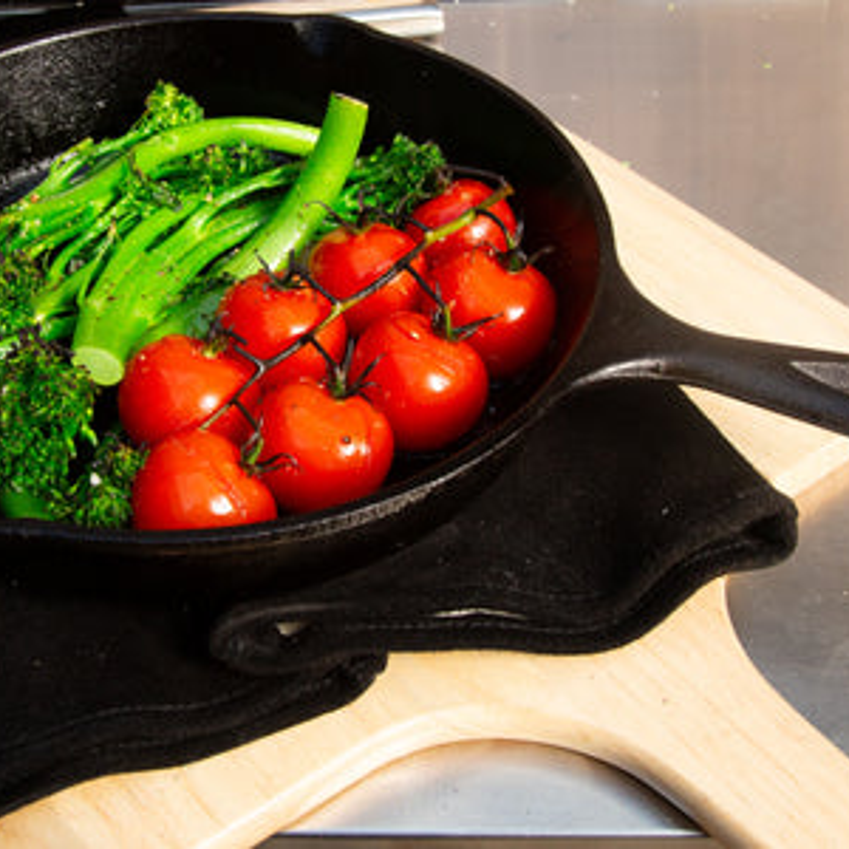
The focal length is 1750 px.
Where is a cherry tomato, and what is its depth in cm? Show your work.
Position in the image: (196, 485)
Opposite edges: (134, 482), (270, 493)
Size in pixels = sqrt((270 - 134)^2 + (493 - 482)^2) = 136 px
Real size ≈ 3.8 cm
Distance from the camera = focal length * real size / size in pixels = 1750 * 3.8 / 136 = 48.9 cm
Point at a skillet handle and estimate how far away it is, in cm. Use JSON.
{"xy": [836, 391], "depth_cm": 47.6}
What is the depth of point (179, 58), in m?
0.658
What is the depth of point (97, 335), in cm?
56.1
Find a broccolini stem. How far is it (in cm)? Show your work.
Position in the image: (264, 247)
Opposite edges: (72, 360), (366, 117)
Size in pixels = sqrt((366 - 72)^2 + (360 - 117)^2) = 381 px
Real size ≈ 12.8 cm
Distance from the camera = focal length * real size / size in pixels = 1750 * 12.8 / 381 = 58.8 cm
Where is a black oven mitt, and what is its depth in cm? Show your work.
Position in the image: (547, 547)
Opposite edges: (219, 655), (757, 474)
Size in pixels = sqrt((757 - 219)^2 + (655 - 474)^2) = 568 px
Real size ≈ 16.4 cm
Distance from the camera = focal length * real size / size in pixels = 1750 * 16.4 / 568 = 50.5 cm
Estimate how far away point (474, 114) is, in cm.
61.6
